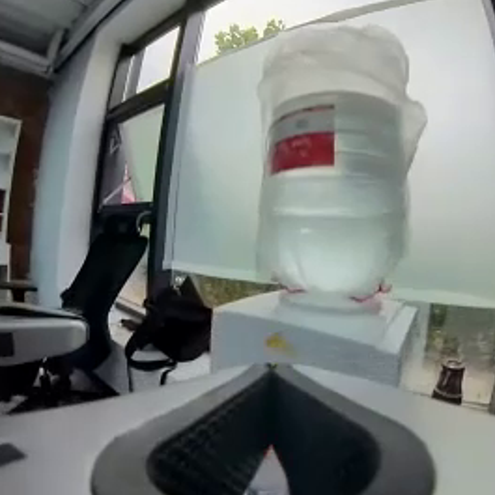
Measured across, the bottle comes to 0.23 m.
